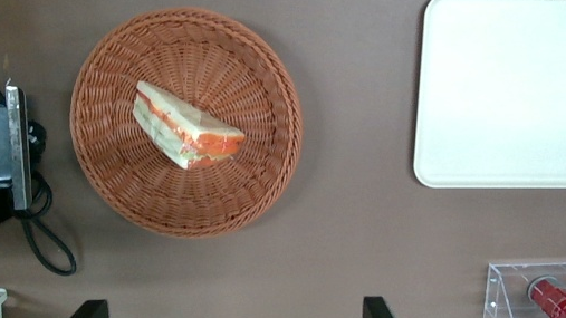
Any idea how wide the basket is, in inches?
11.4
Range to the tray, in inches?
23.5
